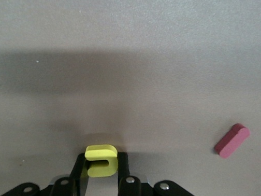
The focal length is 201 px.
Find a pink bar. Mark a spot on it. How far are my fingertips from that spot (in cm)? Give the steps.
Where the fingertips would meet: pixel (103, 165), depth: about 16.4 cm
Pink bar: pixel (232, 140), depth: about 14.8 cm
Ahead = object depth - fingertip depth = 14.8 - 16.4 = -1.6 cm
Right of the fingertips: about 9.7 cm
Down from the fingertips: about -2.5 cm
Distance = sqrt(ahead^2 + right^2 + down^2) = sqrt((-1.6)^2 + 9.7^2 + (-2.5)^2) = 10.1 cm
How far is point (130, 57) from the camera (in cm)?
13.7
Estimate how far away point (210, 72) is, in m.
0.140
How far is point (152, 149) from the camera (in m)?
0.155
